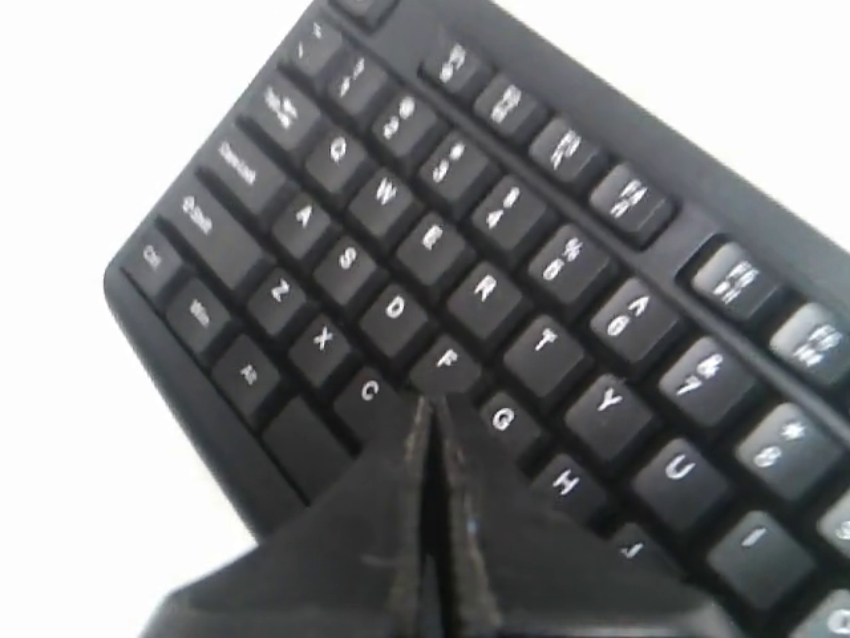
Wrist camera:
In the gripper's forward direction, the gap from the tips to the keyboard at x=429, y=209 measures 65 millimetres.
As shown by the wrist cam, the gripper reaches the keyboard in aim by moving up.
